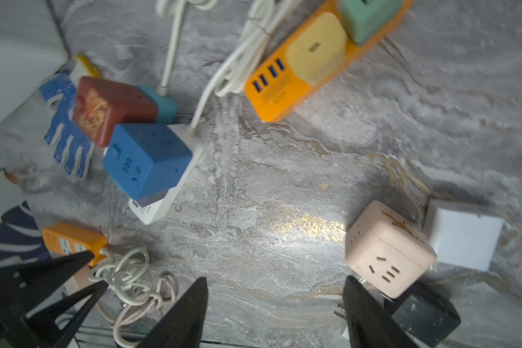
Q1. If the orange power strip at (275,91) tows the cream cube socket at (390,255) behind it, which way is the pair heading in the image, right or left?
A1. left

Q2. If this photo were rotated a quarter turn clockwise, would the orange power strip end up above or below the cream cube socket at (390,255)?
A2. above

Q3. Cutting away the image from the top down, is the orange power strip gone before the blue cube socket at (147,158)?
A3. yes

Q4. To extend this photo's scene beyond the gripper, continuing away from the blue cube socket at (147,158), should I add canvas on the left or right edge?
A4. right

